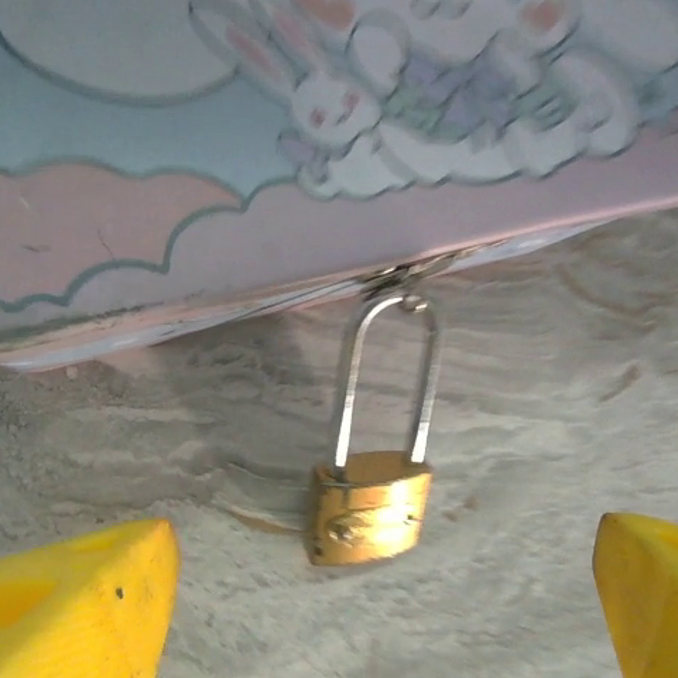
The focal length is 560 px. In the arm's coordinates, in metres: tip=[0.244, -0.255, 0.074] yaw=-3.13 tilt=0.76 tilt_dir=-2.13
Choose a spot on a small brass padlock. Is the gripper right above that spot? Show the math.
Small brass padlock: at (369, 516)
Spot straight below the gripper: (280, 507)
Error right in the picture ≈ 0.017 m
Error up in the picture ≈ -0.001 m
Picture right, in the arm's axes = (cos(yaw), sin(yaw)) = (cos(-3.13), sin(-3.13)) = (-1.000, -0.012)
Picture up, in the arm's axes = (-sin(yaw), cos(yaw)) = (0.012, -1.000)
Move = error right × picture right + error up × picture up = 0.017 × (-1.000, -0.012) + (-0.001) × (0.012, -1.000) = (-0.017, 0.001) m
New position = tip + move = (0.244, -0.255) + (-0.017, 0.001) = (0.227, -0.254) m
Length of the move = √((-0.017)² + 0.001²) = 0.017 m
Lined up (within 0.02 m)? 0.017 < 0.02, so yes
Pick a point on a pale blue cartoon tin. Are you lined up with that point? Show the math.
Pale blue cartoon tin: at (129, 226)
Spot straight below the gripper: (280, 507)
Error right in the picture ≈ -0.043 m
Error up in the picture ≈ 0.042 m
Picture right, in the arm's axes = (cos(yaw), sin(yaw)) = (cos(-3.13), sin(-3.13)) = (-1.000, -0.012)
Picture up, in the arm's axes = (-sin(yaw), cos(yaw)) = (0.012, -1.000)
Move = error right × picture right + error up × picture up = -0.043 × (-1.000, -0.012) + 0.042 × (0.012, -1.000) = (0.044, -0.041) m
New position = tip + move = (0.244, -0.255) + (0.044, -0.041) = (0.288, -0.296) m
Length of the move = √(0.044² + (-0.041)²) = 0.060 m
Lined up (within 0.02 m)? 0.060 ≥ 0.02, so no
